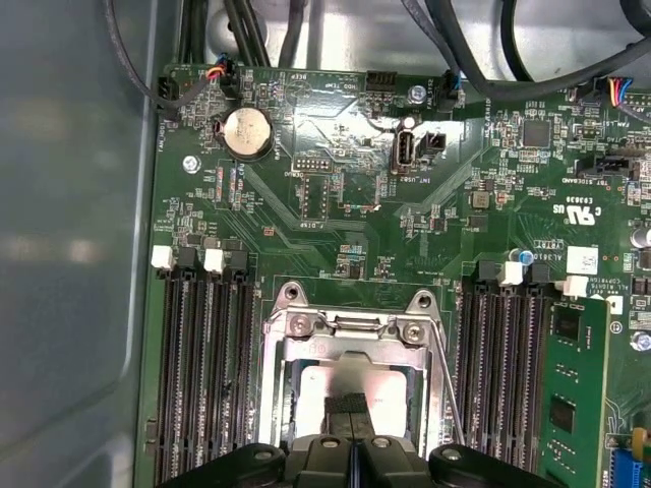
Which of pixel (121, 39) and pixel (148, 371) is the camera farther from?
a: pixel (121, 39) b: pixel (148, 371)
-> b
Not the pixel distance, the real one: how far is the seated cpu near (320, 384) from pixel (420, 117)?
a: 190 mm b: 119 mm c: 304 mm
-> b
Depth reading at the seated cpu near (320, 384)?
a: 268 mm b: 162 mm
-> b
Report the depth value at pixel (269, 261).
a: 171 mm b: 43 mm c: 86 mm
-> a
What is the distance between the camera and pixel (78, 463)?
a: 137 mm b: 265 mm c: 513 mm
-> a
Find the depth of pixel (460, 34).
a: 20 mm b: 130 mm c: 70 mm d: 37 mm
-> b
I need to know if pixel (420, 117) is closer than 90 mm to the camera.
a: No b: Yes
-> a
